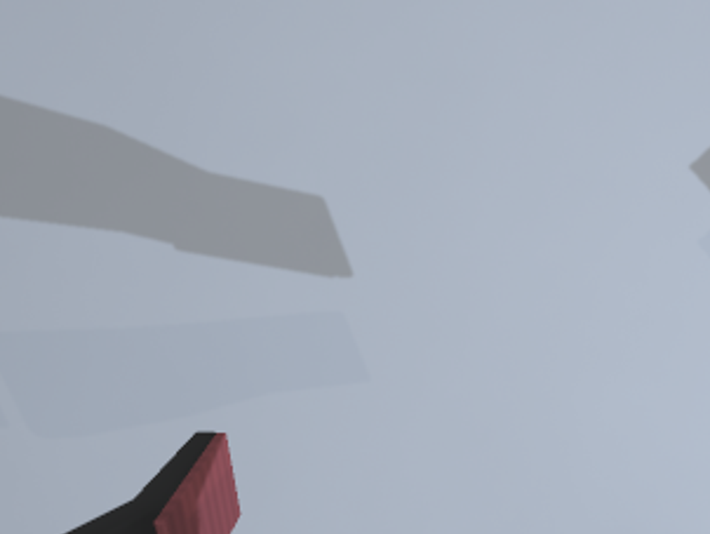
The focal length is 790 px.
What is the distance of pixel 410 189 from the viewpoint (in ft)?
0.67

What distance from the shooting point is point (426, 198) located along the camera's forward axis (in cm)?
20.4

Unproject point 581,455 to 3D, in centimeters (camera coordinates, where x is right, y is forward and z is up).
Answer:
(5.9, 19.6, -4.9)

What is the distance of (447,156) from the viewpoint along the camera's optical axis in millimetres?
203

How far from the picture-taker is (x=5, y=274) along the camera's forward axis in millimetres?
226

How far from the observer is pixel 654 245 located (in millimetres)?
192

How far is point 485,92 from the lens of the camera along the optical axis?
0.658 feet

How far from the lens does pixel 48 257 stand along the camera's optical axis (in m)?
0.22

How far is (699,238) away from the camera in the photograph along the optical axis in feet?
0.62

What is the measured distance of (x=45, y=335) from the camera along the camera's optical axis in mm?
225
